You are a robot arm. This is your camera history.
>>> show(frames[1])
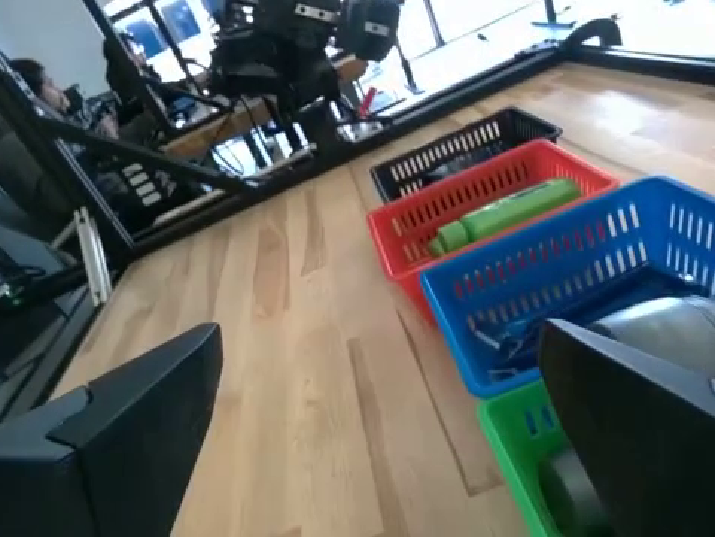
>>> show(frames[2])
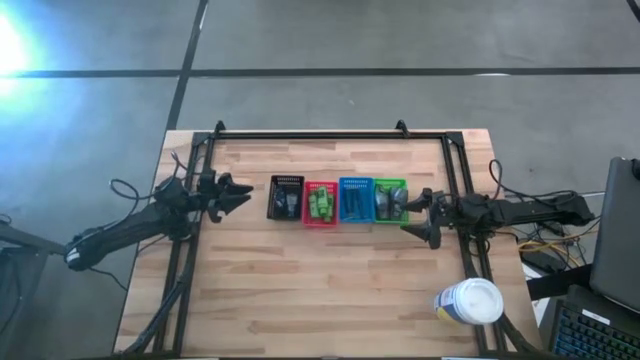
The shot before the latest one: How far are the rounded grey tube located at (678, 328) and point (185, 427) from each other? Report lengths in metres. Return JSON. {"estimate_m": 0.156}
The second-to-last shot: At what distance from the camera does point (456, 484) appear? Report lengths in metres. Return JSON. {"estimate_m": 0.239}
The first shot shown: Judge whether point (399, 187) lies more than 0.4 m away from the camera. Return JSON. {"estimate": true}
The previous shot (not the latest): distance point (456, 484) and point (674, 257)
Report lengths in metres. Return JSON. {"estimate_m": 0.179}
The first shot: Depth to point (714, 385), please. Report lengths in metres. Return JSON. {"estimate_m": 0.075}
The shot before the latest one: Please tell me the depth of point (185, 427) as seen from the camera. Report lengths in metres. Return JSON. {"estimate_m": 0.087}
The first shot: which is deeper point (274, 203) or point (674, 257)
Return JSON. {"estimate": "point (274, 203)"}
